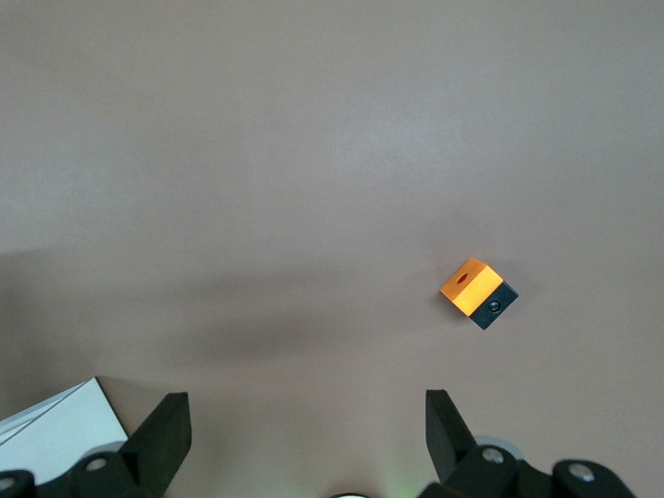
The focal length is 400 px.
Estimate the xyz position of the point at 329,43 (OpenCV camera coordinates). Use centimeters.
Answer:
(-0.8, -30.3, 58.3)

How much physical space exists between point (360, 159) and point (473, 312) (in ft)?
0.910

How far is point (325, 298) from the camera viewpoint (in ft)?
2.092

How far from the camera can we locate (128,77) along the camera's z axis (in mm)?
594

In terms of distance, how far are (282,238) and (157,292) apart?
0.221 metres

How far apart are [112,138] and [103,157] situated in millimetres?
32

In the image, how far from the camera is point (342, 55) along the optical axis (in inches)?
23.06

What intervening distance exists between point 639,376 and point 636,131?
1.279ft

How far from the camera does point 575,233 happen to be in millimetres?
618

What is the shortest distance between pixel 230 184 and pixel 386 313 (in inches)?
12.44

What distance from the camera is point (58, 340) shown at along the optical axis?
652 millimetres

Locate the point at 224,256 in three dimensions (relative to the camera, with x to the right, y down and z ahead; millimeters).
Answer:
(-173, 10, 630)

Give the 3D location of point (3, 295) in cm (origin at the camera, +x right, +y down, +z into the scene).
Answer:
(-53.4, 7.2, 64.2)

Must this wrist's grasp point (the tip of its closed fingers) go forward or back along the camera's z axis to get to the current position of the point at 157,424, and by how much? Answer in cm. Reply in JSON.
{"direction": "back", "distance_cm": 3.7}

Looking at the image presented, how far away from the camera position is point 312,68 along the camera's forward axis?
1.932 feet

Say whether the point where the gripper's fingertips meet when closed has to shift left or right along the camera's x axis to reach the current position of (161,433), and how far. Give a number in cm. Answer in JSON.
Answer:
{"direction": "left", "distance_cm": 4.4}

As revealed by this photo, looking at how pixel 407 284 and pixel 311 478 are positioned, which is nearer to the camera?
pixel 407 284

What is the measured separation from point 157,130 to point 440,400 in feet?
1.990

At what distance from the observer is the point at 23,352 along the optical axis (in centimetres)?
65.5

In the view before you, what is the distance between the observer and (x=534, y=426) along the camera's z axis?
2.177 ft

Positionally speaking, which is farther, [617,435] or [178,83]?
[617,435]

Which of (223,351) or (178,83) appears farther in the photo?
(223,351)

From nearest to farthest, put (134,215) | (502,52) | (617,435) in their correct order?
(502,52) → (134,215) → (617,435)

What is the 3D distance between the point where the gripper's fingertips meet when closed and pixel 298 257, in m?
0.470

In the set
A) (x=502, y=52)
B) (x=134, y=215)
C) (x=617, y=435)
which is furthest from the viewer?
(x=617, y=435)

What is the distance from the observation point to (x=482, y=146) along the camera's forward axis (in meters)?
0.601

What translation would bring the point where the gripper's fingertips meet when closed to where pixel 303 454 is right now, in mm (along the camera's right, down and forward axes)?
(-42, 287, 513)
